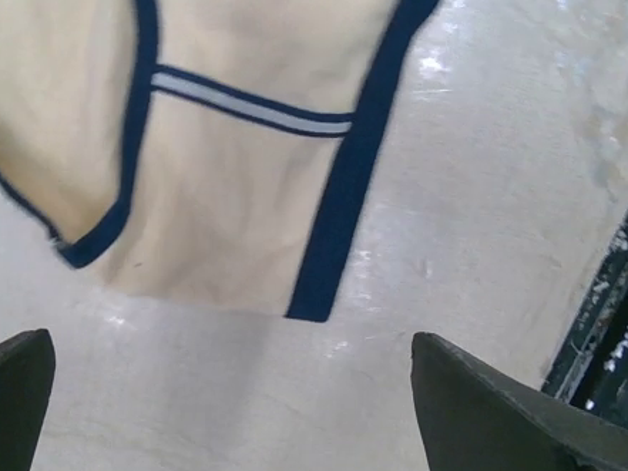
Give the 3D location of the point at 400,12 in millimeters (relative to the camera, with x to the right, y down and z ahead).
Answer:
(27, -71, 198)

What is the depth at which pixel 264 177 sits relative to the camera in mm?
207

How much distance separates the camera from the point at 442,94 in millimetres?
208

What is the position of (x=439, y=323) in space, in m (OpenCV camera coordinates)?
(0.046, 0.033, 0.235)

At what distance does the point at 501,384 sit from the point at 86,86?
0.151 meters

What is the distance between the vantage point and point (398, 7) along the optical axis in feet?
0.647

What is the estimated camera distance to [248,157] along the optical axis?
20.4 centimetres

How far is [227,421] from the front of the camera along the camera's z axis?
234 mm

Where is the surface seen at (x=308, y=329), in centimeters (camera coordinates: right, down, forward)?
(-0.3, 3.5, 22.7)

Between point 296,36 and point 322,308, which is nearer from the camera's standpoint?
point 296,36

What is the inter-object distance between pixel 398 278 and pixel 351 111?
63 millimetres

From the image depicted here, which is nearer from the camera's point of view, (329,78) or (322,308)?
(329,78)

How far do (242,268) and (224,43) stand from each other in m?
0.076

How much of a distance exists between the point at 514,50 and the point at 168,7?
113 mm

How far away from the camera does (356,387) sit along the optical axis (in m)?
0.238

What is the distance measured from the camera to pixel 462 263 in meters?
0.229

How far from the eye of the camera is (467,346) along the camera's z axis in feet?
0.787

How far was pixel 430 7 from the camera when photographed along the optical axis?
0.199 meters

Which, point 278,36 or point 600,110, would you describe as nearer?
point 278,36

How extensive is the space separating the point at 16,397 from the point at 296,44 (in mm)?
133

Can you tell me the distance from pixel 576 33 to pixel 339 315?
0.406ft
